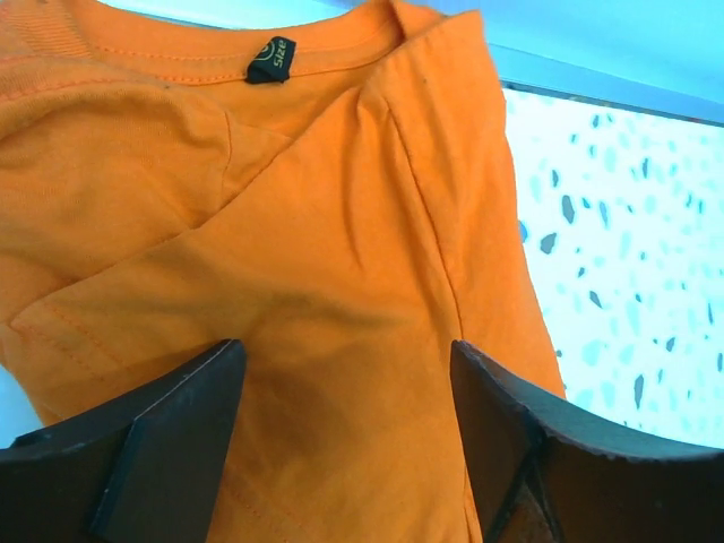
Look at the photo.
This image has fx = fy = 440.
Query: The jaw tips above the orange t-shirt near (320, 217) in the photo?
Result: no
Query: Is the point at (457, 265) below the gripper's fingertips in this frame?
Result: no
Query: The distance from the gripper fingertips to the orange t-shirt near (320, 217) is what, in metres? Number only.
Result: 0.05
